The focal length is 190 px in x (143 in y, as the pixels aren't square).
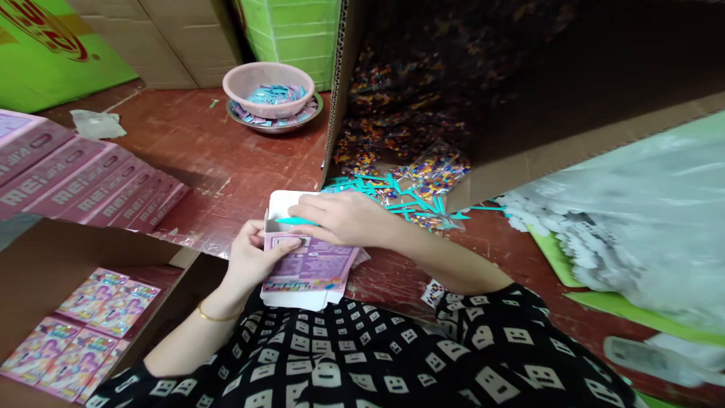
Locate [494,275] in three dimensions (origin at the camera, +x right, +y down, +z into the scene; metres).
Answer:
(0.159, 0.118, 0.284)

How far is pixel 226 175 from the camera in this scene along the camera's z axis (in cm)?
48.8

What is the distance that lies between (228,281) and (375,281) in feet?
1.051

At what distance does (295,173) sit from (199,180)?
0.273 meters

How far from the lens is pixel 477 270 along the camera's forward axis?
0.884 feet

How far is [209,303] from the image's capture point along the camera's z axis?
20.5 centimetres

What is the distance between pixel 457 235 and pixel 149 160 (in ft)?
3.038

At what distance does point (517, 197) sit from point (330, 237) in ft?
1.963

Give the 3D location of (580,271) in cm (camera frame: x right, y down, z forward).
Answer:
(43.8, 18.3, 50.7)

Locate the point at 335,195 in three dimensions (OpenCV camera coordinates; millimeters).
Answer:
(-31, -13, 211)

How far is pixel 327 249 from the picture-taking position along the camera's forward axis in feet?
0.838

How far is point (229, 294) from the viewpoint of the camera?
0.678 feet

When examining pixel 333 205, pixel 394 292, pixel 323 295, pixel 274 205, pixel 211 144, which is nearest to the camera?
pixel 333 205

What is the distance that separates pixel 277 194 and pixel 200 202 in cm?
37.6

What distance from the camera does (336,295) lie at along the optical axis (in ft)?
1.285

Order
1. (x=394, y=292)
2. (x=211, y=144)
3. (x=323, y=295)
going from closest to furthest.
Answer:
(x=323, y=295) < (x=394, y=292) < (x=211, y=144)

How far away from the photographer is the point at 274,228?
240 millimetres

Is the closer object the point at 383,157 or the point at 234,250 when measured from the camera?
the point at 234,250

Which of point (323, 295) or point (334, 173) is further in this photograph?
point (334, 173)

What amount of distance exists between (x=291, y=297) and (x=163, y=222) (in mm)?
400

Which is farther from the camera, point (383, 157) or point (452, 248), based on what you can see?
point (383, 157)

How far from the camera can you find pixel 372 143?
600 millimetres

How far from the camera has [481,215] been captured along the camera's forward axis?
0.607m
